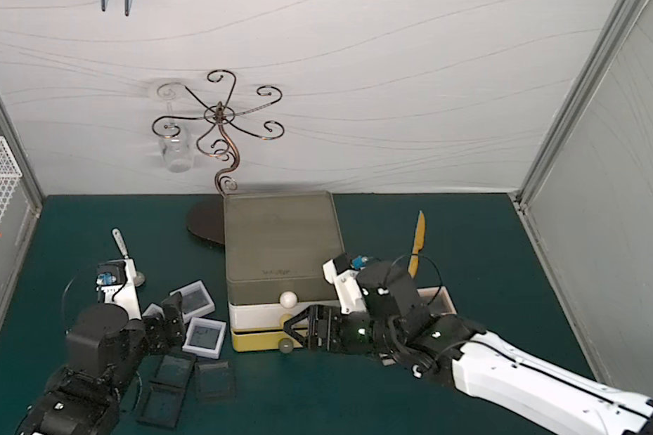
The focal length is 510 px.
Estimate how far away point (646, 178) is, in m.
0.89
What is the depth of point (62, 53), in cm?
97.4
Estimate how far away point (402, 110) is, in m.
1.09
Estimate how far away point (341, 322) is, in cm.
73.3
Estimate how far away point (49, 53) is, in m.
0.98
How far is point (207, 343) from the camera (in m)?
0.97
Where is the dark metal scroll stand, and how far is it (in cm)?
(215, 141), 86.0 cm
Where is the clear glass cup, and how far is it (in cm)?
(177, 159), 105.5 cm
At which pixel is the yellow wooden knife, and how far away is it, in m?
(420, 223), 1.190 m
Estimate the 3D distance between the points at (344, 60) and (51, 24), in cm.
54.5
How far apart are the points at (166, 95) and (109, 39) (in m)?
0.16
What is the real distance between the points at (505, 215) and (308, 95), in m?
0.59
